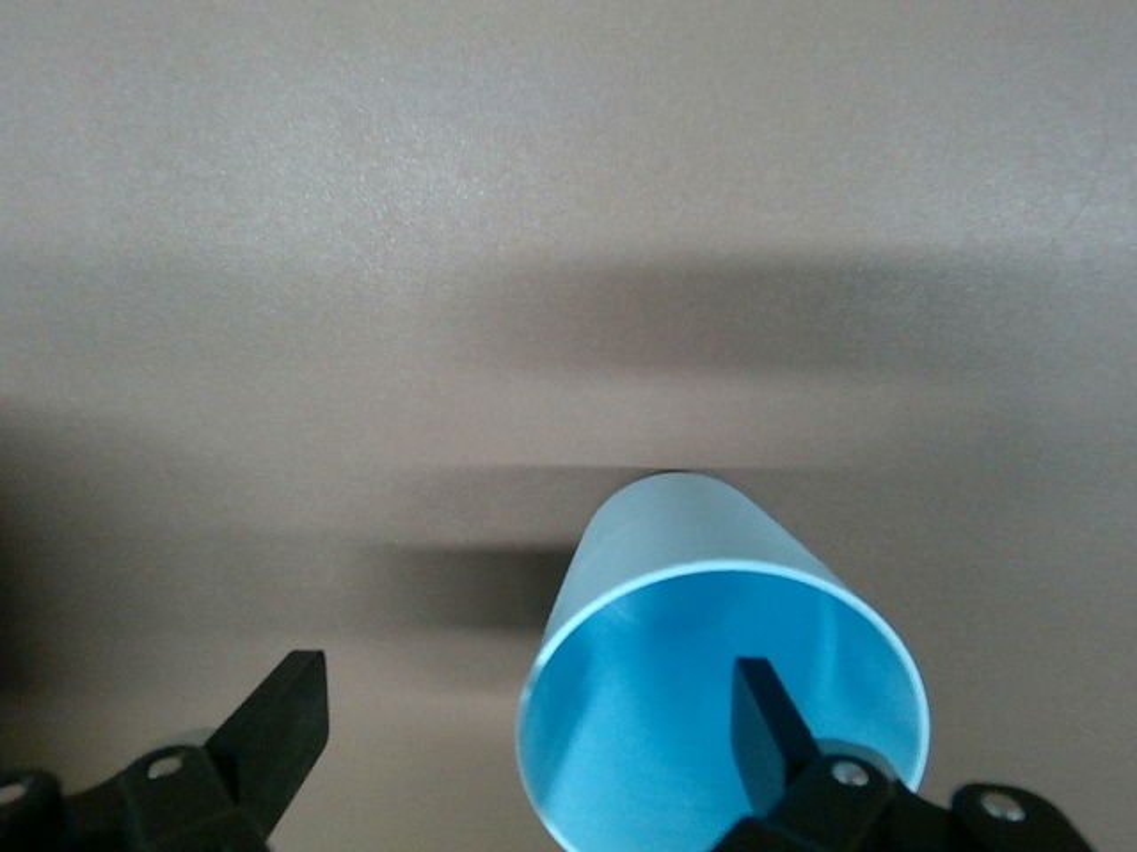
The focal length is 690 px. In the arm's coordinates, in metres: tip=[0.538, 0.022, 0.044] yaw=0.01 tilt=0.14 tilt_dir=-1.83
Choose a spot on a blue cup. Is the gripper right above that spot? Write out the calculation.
Blue cup: at (606, 723)
Where the gripper would land: (530, 693)
Gap right in the picture ≈ 0.018 m
Gap up in the picture ≈ -0.012 m
Picture right, in the arm's axes = (cos(yaw), sin(yaw)) = (cos(0.01), sin(0.01)) = (1.000, 0.010)
Picture up, in the arm's axes = (-sin(yaw), cos(yaw)) = (-0.010, 1.000)
Move = gap right · picture right + gap up · picture up = 0.018 · (1.000, 0.010) + (-0.012) · (-0.010, 1.000) = (0.018, -0.012) m
Target = tip + move = (0.538, 0.022) + (0.018, -0.012) = (0.556, 0.010) m
Length of the move = √(0.018² + (-0.012)²) = 0.022 m
Lined up (within 0.02 m)? 0.022 ≥ 0.02, so no
